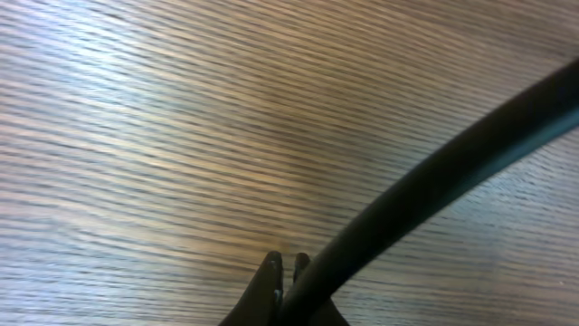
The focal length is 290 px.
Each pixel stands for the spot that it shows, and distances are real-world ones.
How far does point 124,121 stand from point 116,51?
0.069 feet

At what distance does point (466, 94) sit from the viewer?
0.11 metres

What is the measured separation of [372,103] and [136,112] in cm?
7.7

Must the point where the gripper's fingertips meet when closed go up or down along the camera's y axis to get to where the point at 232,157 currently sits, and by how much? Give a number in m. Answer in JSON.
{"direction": "up", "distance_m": 0.036}

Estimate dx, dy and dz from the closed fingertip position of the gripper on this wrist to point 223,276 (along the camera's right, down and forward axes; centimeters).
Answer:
(-2.3, 0.6, 0.9)

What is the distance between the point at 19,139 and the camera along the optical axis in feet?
0.28

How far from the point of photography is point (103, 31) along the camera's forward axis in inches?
3.36

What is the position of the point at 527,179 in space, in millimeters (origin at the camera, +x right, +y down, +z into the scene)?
(96, 6, 117)

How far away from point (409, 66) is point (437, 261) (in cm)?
7.7

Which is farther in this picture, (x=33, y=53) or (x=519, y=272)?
(x=519, y=272)

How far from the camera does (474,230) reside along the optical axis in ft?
0.39

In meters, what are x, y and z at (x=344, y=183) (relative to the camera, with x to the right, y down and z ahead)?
(0.019, 0.007, 0.105)

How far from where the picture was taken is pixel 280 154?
0.10m

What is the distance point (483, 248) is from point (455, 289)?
0.067 feet

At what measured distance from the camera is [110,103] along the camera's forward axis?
89 mm

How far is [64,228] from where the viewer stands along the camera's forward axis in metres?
0.09

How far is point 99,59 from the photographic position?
0.09 meters

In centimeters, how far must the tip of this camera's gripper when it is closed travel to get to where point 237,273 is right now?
2.1

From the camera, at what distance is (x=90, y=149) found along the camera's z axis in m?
0.09

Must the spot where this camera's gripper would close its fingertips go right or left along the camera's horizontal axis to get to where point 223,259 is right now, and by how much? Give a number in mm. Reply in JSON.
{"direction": "left", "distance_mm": 23}

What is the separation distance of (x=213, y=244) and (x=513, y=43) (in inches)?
5.11

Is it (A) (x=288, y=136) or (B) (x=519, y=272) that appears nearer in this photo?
(A) (x=288, y=136)

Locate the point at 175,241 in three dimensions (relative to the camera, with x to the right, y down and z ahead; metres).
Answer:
(-0.039, 0.026, 0.099)

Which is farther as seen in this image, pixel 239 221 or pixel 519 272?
pixel 519 272

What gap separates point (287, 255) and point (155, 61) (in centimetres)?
7.8
